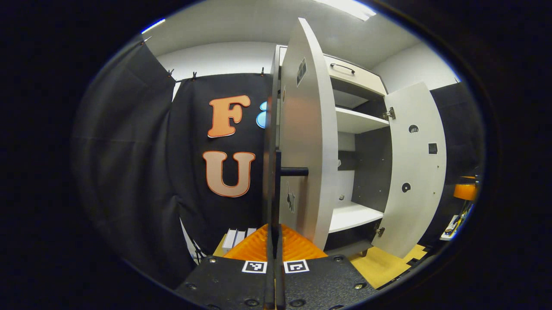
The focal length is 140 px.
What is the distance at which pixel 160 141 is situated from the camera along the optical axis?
2.192 feet

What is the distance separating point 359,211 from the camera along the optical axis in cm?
51.8

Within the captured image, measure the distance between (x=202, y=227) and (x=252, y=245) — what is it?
0.990 metres

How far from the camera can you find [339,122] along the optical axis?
0.508 meters

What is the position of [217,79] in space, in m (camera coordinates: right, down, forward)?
(-0.428, -0.660, 0.816)

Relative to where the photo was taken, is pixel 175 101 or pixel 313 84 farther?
pixel 175 101

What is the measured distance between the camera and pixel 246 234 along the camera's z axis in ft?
1.461

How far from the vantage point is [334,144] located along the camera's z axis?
0.102 m

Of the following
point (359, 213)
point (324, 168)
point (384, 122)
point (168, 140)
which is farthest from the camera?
point (168, 140)

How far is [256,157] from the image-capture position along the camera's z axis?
81.8cm

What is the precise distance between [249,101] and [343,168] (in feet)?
2.426

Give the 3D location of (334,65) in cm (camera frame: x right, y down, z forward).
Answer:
(23.3, -40.8, 39.4)

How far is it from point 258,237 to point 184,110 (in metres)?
1.005

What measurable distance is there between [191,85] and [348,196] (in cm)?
138.2

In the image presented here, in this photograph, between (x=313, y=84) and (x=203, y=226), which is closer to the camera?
(x=313, y=84)

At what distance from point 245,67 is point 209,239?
1553 millimetres

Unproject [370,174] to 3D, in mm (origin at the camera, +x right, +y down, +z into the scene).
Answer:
(484, 101, 572)

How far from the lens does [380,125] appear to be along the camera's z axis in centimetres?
45.7

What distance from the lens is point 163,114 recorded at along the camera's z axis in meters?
0.672

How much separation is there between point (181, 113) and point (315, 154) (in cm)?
99.4

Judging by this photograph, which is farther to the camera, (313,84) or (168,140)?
(168,140)

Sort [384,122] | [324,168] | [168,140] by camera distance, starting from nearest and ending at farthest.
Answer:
[324,168], [384,122], [168,140]

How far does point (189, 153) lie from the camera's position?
78.4 cm
